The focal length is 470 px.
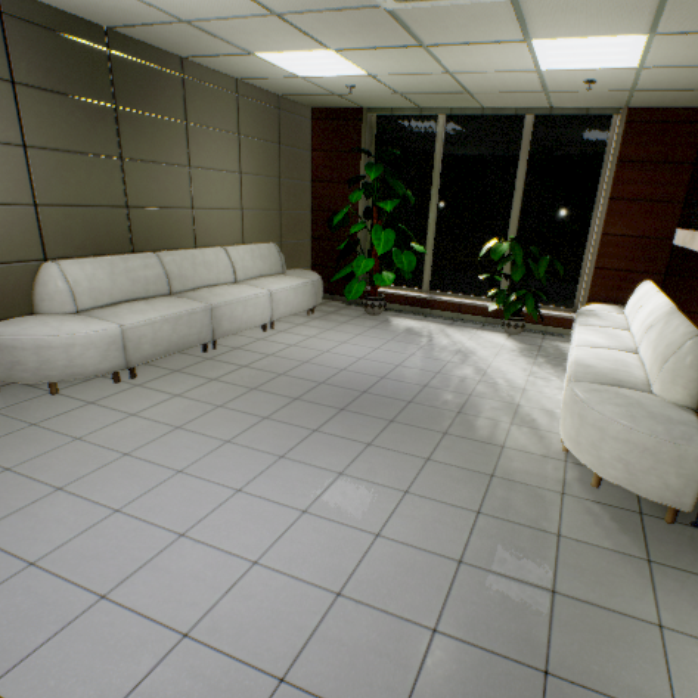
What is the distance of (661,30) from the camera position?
382 centimetres

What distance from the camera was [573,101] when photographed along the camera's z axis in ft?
21.1

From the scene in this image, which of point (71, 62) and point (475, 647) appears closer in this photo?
point (475, 647)

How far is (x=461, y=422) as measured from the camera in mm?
4230

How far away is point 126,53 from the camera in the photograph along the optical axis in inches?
212

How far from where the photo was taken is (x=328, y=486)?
3209 mm

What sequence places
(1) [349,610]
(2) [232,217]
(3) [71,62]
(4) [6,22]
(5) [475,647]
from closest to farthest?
(5) [475,647], (1) [349,610], (4) [6,22], (3) [71,62], (2) [232,217]

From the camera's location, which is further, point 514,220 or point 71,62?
point 514,220

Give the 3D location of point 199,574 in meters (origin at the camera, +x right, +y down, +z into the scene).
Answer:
(-0.76, 1.17, 2.42)

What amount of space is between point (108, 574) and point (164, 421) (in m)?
1.79

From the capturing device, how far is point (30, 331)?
4.36m

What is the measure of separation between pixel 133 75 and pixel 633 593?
21.3 ft

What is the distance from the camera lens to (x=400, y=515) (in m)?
2.90

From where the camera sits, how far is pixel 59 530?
2741mm

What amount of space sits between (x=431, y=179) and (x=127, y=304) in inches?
208

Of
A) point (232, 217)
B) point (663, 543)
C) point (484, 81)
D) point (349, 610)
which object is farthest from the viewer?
point (232, 217)

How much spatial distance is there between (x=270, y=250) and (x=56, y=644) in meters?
6.50

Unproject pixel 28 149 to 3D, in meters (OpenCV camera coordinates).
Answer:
(-2.87, -1.77, 4.67)

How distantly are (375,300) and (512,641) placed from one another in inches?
253

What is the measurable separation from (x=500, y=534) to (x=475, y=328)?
5298 millimetres

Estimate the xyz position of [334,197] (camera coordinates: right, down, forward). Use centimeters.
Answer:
(-23, -271, 882)

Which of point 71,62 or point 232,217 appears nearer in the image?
point 71,62

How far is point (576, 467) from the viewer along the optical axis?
3517 mm
